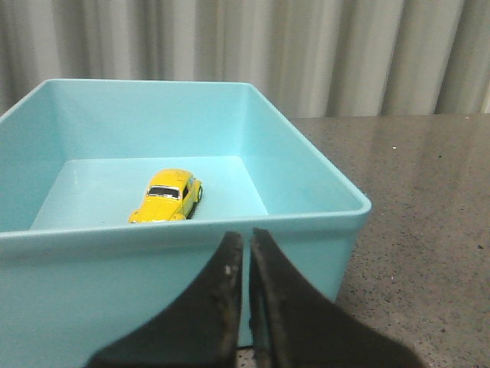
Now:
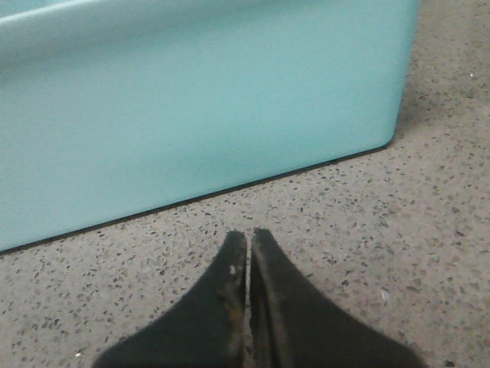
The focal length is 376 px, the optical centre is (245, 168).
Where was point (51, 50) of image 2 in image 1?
[90, 252]
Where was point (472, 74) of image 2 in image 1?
[392, 277]
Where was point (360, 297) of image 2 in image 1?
out of view
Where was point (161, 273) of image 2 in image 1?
out of view
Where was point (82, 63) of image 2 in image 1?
[109, 261]
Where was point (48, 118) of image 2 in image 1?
[68, 292]
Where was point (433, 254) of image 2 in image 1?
out of view
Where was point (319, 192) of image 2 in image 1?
out of view
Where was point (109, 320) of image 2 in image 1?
out of view
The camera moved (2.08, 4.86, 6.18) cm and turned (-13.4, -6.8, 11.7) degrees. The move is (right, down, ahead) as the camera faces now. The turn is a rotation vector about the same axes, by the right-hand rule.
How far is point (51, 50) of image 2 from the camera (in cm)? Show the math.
Same point in image 1: (90, 252)
Lens distortion: small
Corrected for the turn = (90, 252) rotated by (13.4, 6.8, -11.7) degrees = (154, 185)
Disparity in y = 185 - 50 = 135 px
Pixels from centre = 185 - 168 = 17 px
Depth = (focal length · move down - pixels from centre · move ahead) / disparity = (376 · 4.86 - 17 · 6.18) / 135 = (1827.36 - 105.06) / 135 = 1722.3 / 135 = 12.8 cm
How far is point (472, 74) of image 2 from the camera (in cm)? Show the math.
Same point in image 1: (392, 277)
Lens distortion: small
Corrected for the turn = (392, 277) rotated by (13.4, 6.8, -11.7) degrees = (452, 153)
Disparity in y = 153 - 74 = 79 px
Pixels from centre = 153 - 168 = -15 px
Depth = (focal length · move down - pixels from centre · move ahead) / disparity = (376 · 4.86 - (-15) · 6.18) / 79 = (1827.36 - (-92.7)) / 79 = 1920.06 / 79 = 24.3 cm
